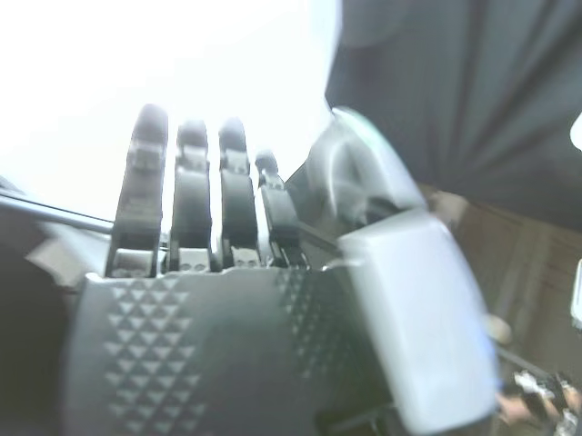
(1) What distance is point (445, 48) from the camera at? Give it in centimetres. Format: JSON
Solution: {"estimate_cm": 66}
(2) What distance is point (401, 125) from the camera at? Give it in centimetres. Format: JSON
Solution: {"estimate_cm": 86}
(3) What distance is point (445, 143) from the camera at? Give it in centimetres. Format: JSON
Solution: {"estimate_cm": 87}
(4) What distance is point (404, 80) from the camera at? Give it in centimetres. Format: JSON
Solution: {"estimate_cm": 75}
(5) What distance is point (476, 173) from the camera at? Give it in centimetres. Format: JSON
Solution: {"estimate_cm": 91}
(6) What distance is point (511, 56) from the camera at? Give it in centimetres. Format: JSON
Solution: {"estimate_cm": 63}
